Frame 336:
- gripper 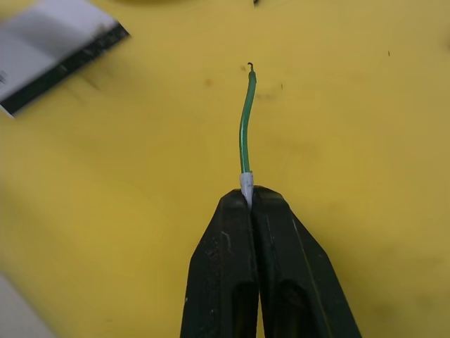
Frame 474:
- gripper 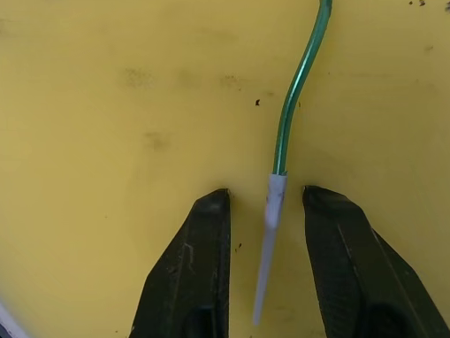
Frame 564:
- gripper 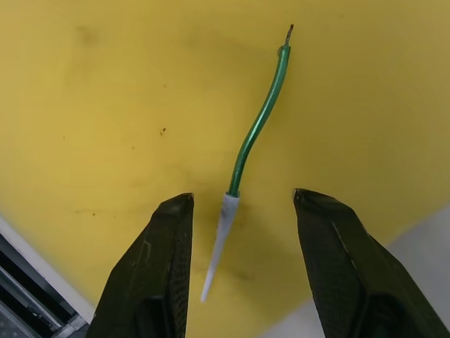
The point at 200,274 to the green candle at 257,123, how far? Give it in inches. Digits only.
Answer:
2.3
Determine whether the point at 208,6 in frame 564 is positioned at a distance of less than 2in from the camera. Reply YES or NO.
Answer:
NO
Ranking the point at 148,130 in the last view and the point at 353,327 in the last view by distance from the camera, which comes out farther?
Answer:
point at 148,130 in the last view
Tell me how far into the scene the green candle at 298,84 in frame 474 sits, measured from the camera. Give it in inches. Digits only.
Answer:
3.6
